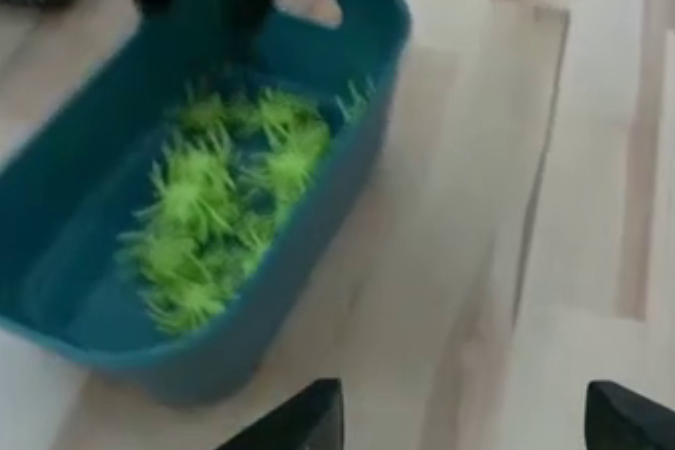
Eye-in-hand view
Is the teal bin seen at (x=7, y=248) on the gripper's right or left side?
A) right B) left
B
How much distance separates the camera from the teal bin seen at (x=7, y=248)?
A) 205mm B) 373mm C) 113mm D) 62mm
A
